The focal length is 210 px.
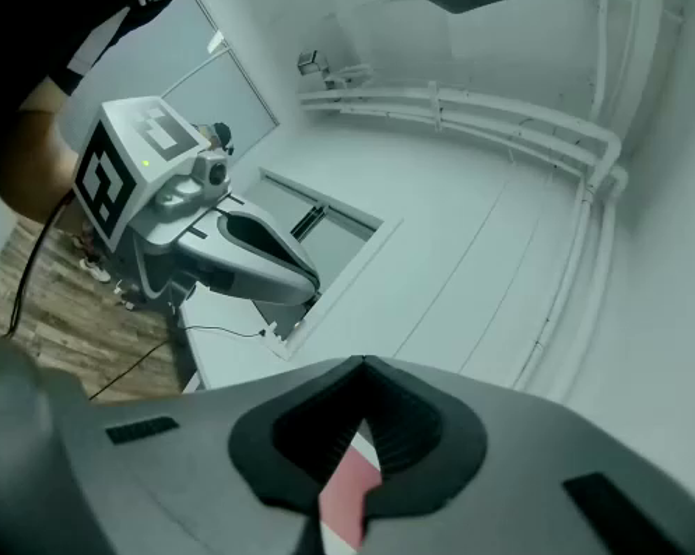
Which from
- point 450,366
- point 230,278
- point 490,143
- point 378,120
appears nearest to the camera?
point 230,278

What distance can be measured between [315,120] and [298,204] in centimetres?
142.5

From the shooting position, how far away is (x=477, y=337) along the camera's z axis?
0.934 meters

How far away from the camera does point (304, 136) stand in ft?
7.450

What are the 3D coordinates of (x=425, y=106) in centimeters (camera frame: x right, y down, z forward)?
(64.1, -140.6, 134.1)

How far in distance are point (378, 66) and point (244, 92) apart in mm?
1542

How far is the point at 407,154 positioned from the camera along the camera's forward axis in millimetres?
1552

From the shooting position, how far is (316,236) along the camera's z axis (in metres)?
1.749

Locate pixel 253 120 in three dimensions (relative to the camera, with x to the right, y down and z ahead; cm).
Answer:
(-113.5, -178.6, 196.7)

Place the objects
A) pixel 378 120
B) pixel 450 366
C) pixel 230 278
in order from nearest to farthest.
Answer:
pixel 230 278, pixel 450 366, pixel 378 120

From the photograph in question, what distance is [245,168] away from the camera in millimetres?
2204

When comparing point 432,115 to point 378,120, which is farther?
point 378,120

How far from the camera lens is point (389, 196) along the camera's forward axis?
144.6 cm

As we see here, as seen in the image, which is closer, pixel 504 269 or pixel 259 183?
pixel 504 269

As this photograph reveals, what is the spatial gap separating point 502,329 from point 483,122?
1.407 m

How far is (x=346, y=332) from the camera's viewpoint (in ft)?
3.904

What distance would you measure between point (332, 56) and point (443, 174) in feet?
6.871

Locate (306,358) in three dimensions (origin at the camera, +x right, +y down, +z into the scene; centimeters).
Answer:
(-23.7, 47.4, 120.9)

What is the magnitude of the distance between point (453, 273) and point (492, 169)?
2.953 feet

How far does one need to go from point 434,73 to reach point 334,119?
51.55 inches

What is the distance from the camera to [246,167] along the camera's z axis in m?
2.205

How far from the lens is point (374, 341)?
3.671 ft
